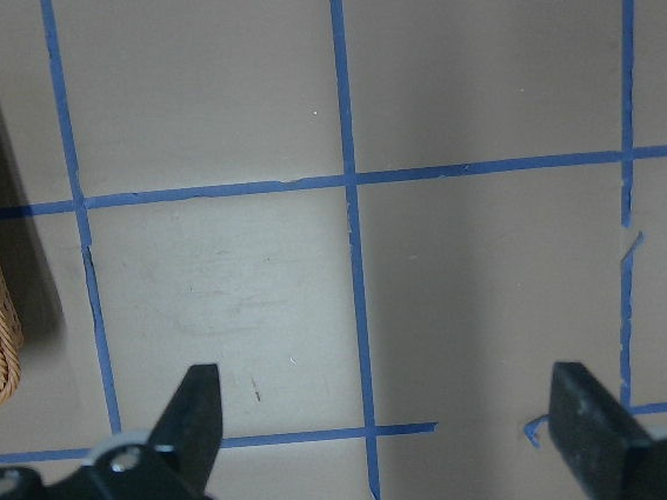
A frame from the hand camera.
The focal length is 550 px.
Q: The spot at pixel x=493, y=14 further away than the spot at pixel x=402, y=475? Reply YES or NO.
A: NO
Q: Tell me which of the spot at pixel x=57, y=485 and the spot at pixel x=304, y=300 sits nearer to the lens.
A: the spot at pixel x=57, y=485
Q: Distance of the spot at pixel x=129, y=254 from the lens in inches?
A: 19.4 in
